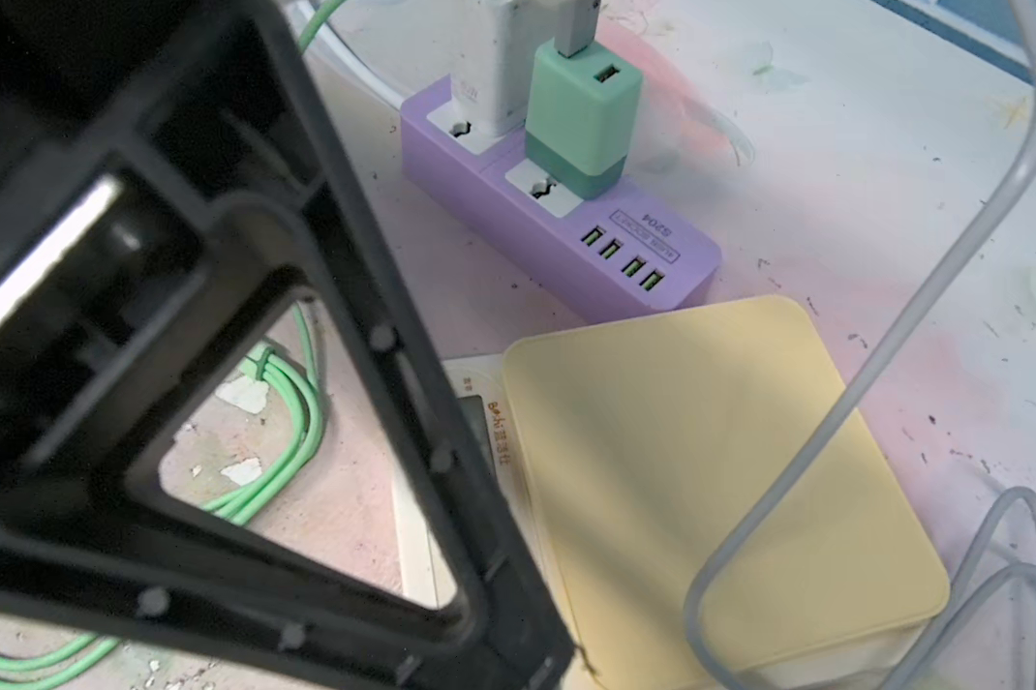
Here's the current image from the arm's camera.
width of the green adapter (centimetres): 5
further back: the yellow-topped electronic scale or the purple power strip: purple power strip
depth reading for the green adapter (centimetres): 26
